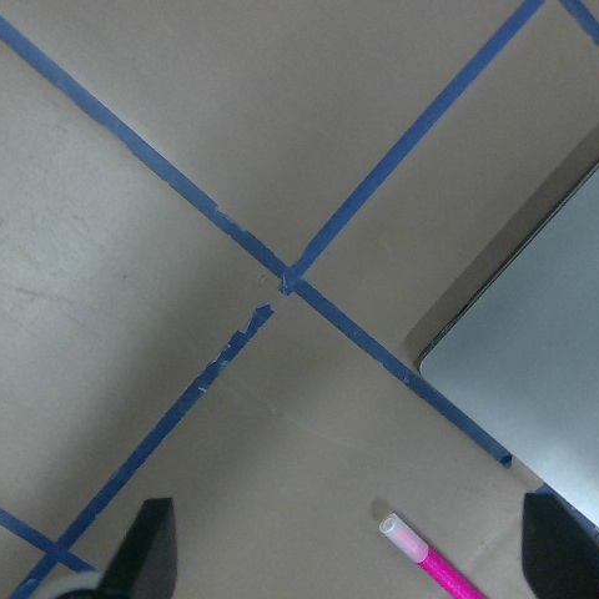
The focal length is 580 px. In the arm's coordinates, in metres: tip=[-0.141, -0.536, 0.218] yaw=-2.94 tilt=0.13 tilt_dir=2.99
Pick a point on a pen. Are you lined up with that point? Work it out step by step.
Pen: pixel (436, 568)
Where the gripper would land: (279, 338)
Error right in the picture ~ 0.104 m
Error up in the picture ~ -0.169 m
Picture right, in the arm's axes = (cos(yaw), sin(yaw)) = (cos(-2.94), sin(-2.94)) = (-0.980, -0.200)
Picture up, in the arm's axes = (-sin(yaw), cos(yaw)) = (0.200, -0.980)
Move = error right * picture right + error up * picture up = 0.104 * (-0.980, -0.200) + (-0.169) * (0.200, -0.980) = (-0.136, 0.145) m
Goal = tip + move = (-0.141, -0.536) + (-0.136, 0.145) = (-0.277, -0.391) m
Length of the move = sqrt((-0.136)**2 + 0.145**2) = 0.199 m
Lined up (within 0.02 m)? 0.199 >= 0.02, so no
